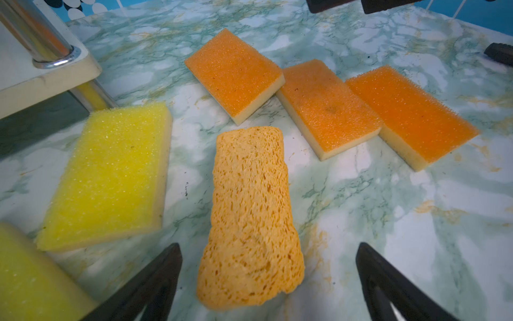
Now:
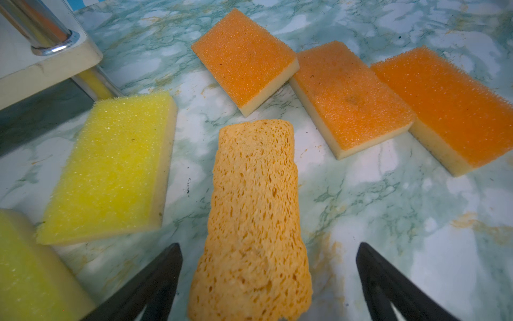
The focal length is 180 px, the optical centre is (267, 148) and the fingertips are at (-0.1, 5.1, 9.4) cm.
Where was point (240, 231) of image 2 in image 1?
[240, 222]
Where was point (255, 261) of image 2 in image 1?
[255, 247]
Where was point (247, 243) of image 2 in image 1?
[247, 232]
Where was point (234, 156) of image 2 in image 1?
[232, 158]
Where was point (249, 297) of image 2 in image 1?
[251, 276]
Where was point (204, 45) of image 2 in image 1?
[197, 61]
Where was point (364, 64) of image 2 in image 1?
[340, 79]
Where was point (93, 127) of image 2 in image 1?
[90, 137]
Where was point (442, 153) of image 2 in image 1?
[405, 153]
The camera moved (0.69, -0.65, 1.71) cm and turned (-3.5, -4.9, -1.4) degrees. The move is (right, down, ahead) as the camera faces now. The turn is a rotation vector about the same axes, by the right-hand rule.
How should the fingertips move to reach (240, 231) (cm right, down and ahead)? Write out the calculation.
Match in image 1: (240, 222)
Lens distortion: small
Without the rotation = (240, 222) rotated by (3.5, 4.9, 1.4) degrees = (254, 208)
Disparity in y = 208 - 231 = -23 px
Pixels from centre = 208 - 148 = 60 px
Depth = (focal length * move down - pixels from centre * move ahead) / disparity = (180 * (-0.65) - 60 * 1.71) / (-23) = (-117 - 102.6) / (-23) = -219.6 / (-23) = 9.5 cm
Right of the camera ~ -1.4 cm
Down from the camera ~ 4.1 cm
Offset = (right, down, depth) - fingertips = (-1.4, 4.1, 9.5) - (-0.1, 5.1, 9.4) = (-1.3, -1.0, 0.1) cm
Would the fingertips close on that exact spot? maybe
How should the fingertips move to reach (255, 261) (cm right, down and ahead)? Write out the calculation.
Match in image 1: (255, 247)
Lens distortion: small
Without the rotation = (255, 247) rotated by (3.5, 4.9, 1.4) degrees = (268, 233)
Disparity in y = 233 - 261 = -28 px
Pixels from centre = 233 - 148 = 85 px
Depth = (focal length * move down - pixels from centre * move ahead) / disparity = (180 * (-0.65) - 85 * 1.71) / (-28) = (-117 - 145.35) / (-28) = -262.35 / (-28) = 9.4 cm
Right of the camera ~ -0.6 cm
Down from the camera ~ 5.5 cm
Offset = (right, down, depth) - fingertips = (-0.6, 5.5, 9.4) - (-0.1, 5.1, 9.4) = (-0.5, 0.4, 0.0) cm
Would the fingertips close on that exact spot? yes
